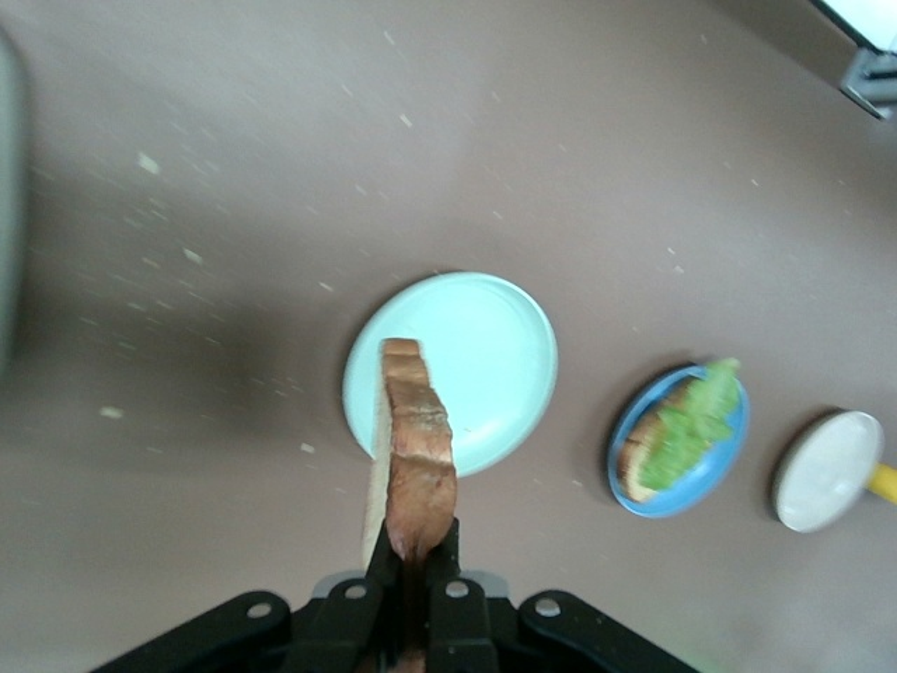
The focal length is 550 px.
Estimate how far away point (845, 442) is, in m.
0.80
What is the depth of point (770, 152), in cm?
55.8
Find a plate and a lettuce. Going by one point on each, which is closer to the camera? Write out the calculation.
Plate: at (484, 332), depth ≈ 50.1 cm
Lettuce: at (693, 426), depth ≈ 60.7 cm
Compare the depths: 50.1 < 60.7
Closer to the camera: plate
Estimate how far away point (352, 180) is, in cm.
41.5
